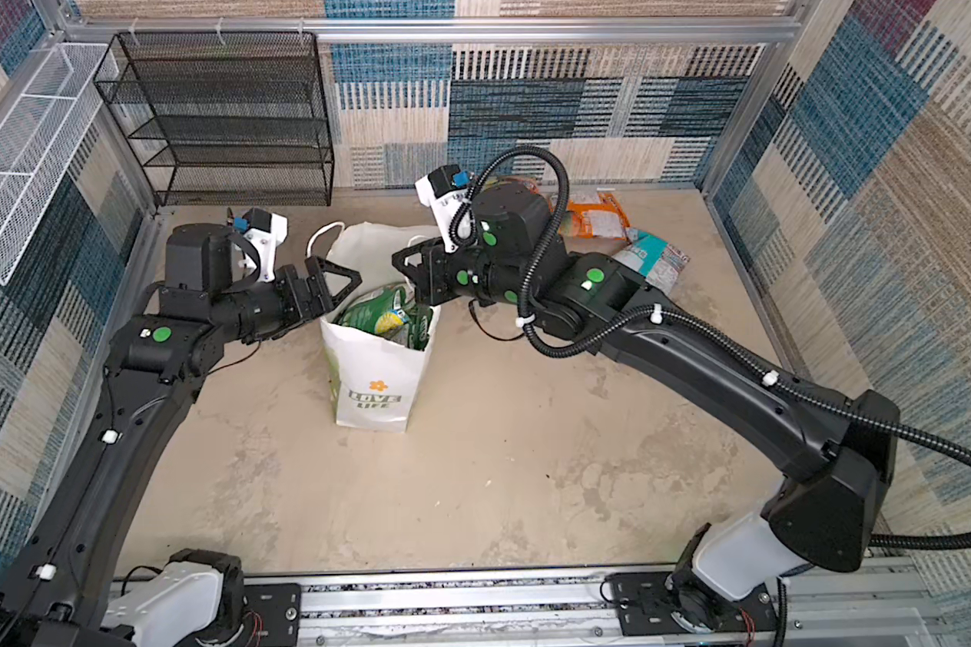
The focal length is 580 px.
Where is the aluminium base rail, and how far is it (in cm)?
(548, 629), 74.1 cm
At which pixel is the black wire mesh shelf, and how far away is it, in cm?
(220, 117), 112.9 cm
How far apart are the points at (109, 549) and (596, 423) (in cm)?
69.8
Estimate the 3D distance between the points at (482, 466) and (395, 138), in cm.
64.5
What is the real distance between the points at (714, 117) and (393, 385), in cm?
86.4
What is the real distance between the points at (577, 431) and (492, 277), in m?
0.446
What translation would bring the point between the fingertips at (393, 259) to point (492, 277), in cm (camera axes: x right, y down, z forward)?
10.3, 1.6, -12.6
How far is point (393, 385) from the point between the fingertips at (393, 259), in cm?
18.0
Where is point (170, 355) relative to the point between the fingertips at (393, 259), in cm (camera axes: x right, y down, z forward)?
-18.7, 7.9, -21.7
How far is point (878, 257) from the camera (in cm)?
83.3
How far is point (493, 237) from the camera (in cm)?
54.8
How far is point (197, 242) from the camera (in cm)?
54.5
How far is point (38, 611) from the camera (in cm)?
37.9
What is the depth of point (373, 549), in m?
0.800
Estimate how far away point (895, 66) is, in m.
0.797
